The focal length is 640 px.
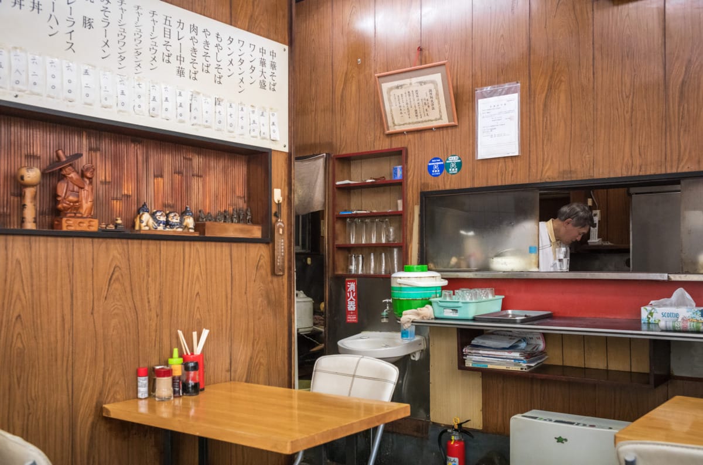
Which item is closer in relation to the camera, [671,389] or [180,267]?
[180,267]

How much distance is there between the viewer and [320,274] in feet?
16.5

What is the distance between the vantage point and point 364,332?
4785mm

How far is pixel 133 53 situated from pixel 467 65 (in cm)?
238

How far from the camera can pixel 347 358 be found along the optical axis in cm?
290

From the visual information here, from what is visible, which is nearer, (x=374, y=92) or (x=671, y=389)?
(x=671, y=389)

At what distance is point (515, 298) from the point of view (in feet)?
13.6

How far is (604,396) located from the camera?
3809 millimetres

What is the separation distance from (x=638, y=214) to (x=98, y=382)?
3846 mm

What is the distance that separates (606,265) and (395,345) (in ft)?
5.92

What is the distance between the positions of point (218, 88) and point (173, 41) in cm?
31

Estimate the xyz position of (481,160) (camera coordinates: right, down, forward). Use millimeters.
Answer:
(871, -483, 4270)

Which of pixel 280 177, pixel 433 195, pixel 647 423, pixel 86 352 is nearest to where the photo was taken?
pixel 647 423

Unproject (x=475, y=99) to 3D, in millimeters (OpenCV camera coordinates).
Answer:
(838, -897, 4301)

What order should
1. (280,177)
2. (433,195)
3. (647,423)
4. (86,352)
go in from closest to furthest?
(647,423), (86,352), (280,177), (433,195)

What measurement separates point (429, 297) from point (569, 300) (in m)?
0.86

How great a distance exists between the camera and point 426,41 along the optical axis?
458 cm

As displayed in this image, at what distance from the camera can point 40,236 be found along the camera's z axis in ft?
8.06

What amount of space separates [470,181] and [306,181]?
1.40 m

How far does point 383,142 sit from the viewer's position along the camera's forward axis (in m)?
4.75

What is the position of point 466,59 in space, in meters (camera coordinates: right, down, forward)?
(0.79, -1.19, 4.38)

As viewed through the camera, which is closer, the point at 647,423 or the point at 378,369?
the point at 647,423

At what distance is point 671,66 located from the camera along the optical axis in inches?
141
